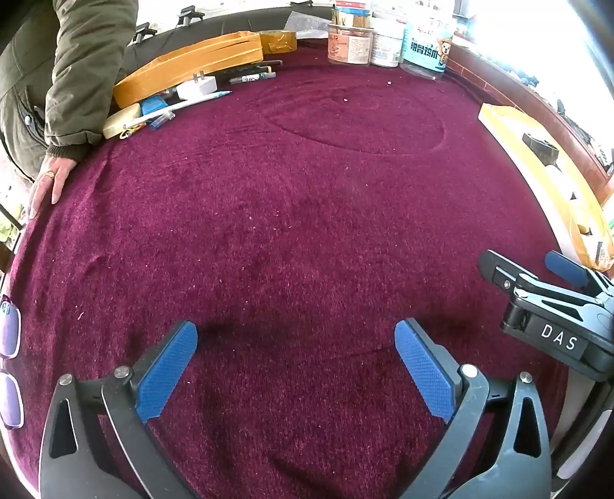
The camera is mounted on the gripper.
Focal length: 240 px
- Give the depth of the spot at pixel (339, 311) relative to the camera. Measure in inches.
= 4.6
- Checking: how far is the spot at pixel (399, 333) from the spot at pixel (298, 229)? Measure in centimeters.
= 8.2
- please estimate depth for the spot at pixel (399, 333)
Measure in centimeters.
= 10.0
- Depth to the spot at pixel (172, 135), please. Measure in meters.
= 0.204
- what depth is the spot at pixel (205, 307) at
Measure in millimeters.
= 117
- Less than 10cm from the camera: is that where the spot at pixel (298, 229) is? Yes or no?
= No.
